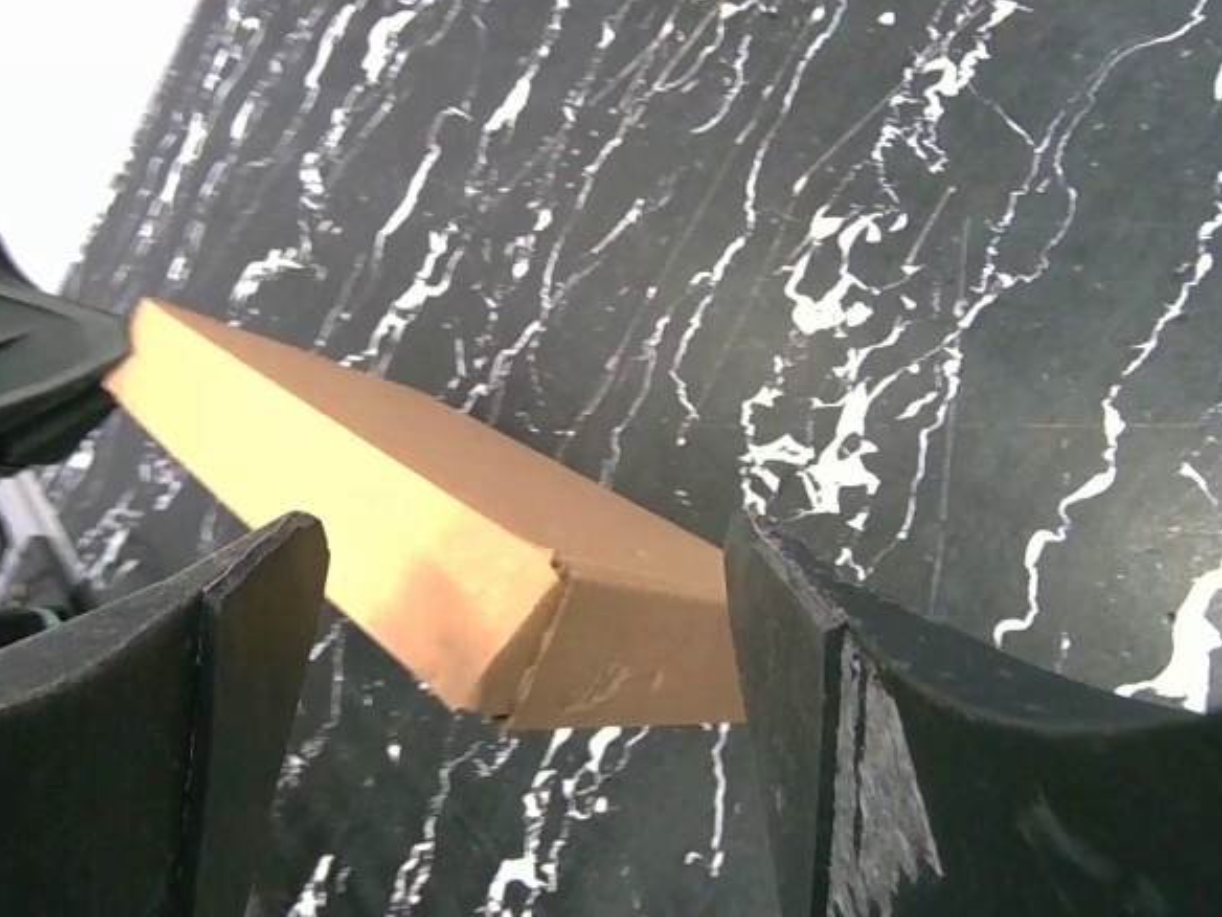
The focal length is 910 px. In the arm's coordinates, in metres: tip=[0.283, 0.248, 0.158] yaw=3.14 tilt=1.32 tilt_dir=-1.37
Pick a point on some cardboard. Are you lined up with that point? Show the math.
Cardboard: pixel (536, 593)
Spot straight below the gripper: (591, 553)
Offset right in the picture ≈ -0.005 m
Offset up in the picture ≈ -0.008 m
Picture right, in the arm's axes = (cos(yaw), sin(yaw)) = (cos(3.14), sin(3.14)) = (-1.000, 0.002)
Picture up, in the arm's axes = (-sin(yaw), cos(yaw)) = (-0.002, -1.000)
Move = offset right · picture right + offset up · picture up = -0.005 · (-1.000, 0.002) + (-0.008) · (-0.002, -1.000) = (0.005, 0.008) m
Goal = tip + move = (0.283, 0.248) + (0.005, 0.008) = (0.288, 0.256) m
Distance to move = √(0.005² + 0.008²) = 0.009 m
Lined up (within 0.02 m)? 0.009 < 0.02, so yes
